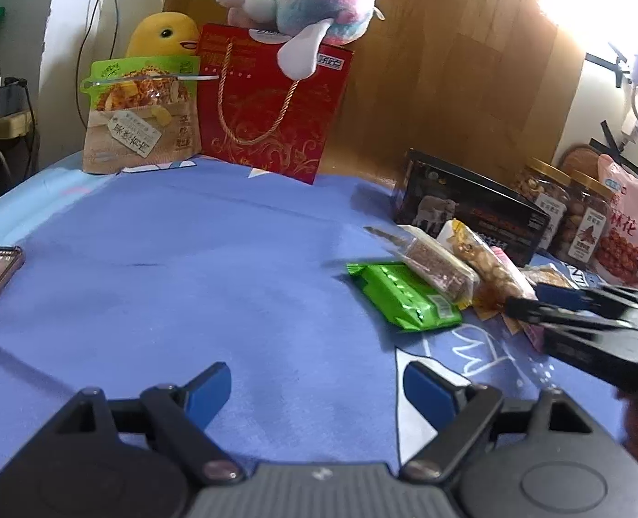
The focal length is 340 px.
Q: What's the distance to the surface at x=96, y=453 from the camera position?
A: Seen from the camera, the surface at x=96, y=453 lies at a depth of 5.3 cm.
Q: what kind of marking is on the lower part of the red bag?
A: gold swirling floral pattern
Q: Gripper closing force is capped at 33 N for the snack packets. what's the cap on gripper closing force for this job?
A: The closing force is capped at 33 N.
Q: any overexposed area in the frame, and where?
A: Yes, the top right corner is blown out by bright light.
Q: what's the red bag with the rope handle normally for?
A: It's normally used for carrying gifts or shopping.
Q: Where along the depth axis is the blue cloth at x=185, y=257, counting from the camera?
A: The camera is separated from the blue cloth at x=185, y=257 by 24.4 cm.
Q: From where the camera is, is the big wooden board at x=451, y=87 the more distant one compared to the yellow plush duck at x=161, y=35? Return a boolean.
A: True
